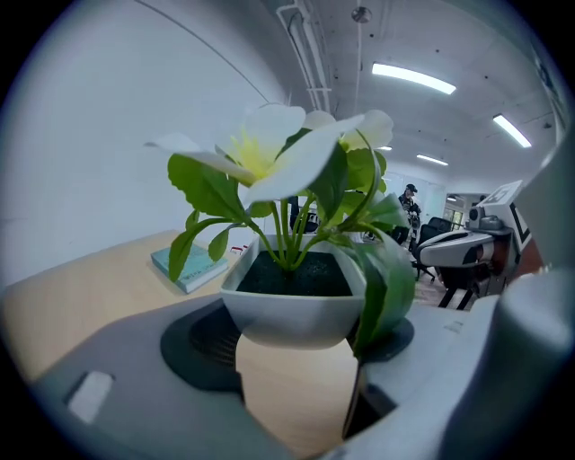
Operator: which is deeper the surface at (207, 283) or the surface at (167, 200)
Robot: The surface at (167, 200)
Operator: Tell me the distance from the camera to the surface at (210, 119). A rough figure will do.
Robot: 73 cm
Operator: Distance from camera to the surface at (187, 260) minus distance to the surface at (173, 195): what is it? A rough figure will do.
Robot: -29 cm
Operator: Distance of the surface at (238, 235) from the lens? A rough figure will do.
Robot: 134 cm
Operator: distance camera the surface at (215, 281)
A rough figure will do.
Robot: 34 cm
